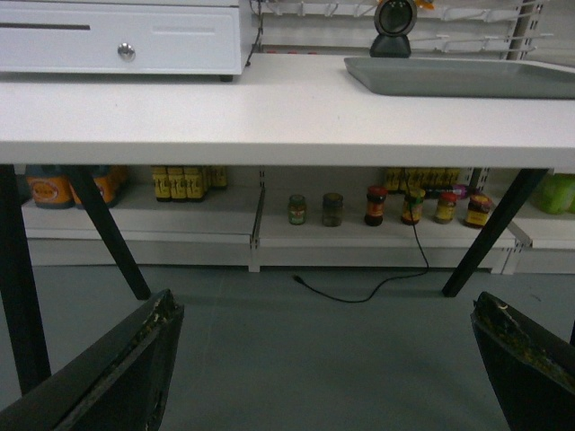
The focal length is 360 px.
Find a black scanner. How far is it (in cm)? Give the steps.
Position in the image: (393, 23)
Edges: (375, 26), (411, 31)
Span in the image = √((411 − 375)² + (31 − 26)²) = 36 px
True span ≈ 8.0 cm
Distance from the camera = focal length × true span / span in the image = 360 × 8.0 / 36 = 80.0 cm
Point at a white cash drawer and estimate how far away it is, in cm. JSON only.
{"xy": [122, 40], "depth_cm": 45.9}
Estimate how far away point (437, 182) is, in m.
1.486
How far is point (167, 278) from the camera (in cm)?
126.7
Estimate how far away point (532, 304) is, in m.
1.191
